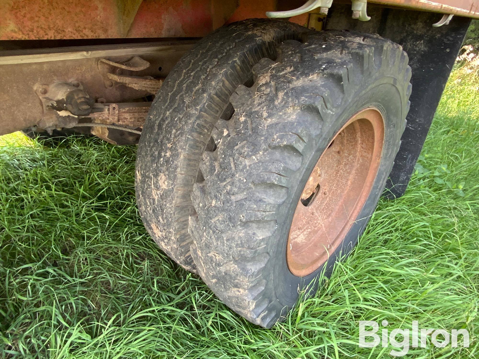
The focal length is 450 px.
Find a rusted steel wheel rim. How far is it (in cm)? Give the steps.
Location: (336, 192)
Edge pixels: (296, 275), (375, 108)
Apparent size = sqrt((375 - 296)^2 + (275 - 108)^2) = 185 px
Physical size ≈ 53.0 cm
Distance from the camera = focal length * physical size / apparent size = 450 * 53.0 / 185 = 128.9 cm
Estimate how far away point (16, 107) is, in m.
0.975
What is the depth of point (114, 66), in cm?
108.9
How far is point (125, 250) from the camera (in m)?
1.244
